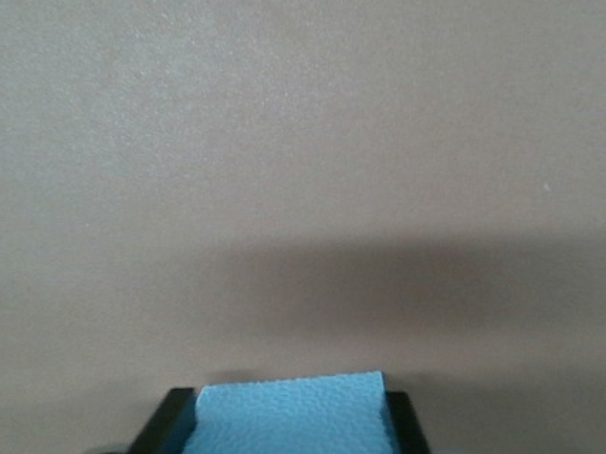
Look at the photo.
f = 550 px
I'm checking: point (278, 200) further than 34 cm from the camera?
no
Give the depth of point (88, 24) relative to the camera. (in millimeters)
Approximately 175 mm.
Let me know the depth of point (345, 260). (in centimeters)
Around 17.9 cm.
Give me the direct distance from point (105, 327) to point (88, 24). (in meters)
0.097 m
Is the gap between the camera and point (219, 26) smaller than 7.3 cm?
no
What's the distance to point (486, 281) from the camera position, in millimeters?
I'd estimate 178 mm.
